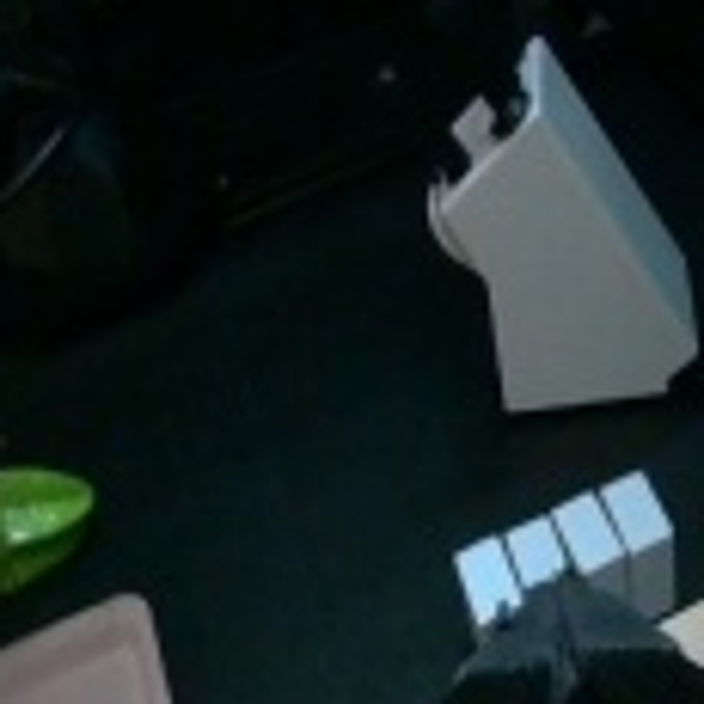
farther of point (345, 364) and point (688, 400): point (345, 364)
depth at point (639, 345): 52.0 cm
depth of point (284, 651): 47.4 cm
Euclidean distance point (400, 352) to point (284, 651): 19.8 cm
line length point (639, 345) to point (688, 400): 3.8 cm
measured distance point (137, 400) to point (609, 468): 31.7 cm
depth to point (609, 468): 50.0 cm
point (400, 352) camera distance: 62.6 cm
